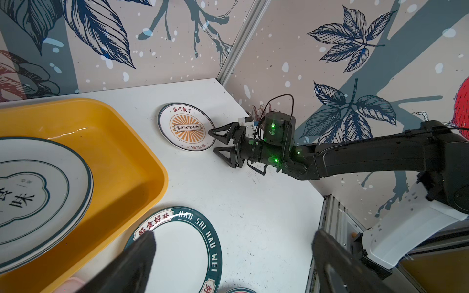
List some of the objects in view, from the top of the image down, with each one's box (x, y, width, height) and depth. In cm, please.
1. yellow plastic bin: [0, 99, 168, 194]; 34.3 cm
2. white plate: [158, 103, 57, 48]; 51.0 cm
3. white plate: [124, 207, 98, 86]; 31.8 cm

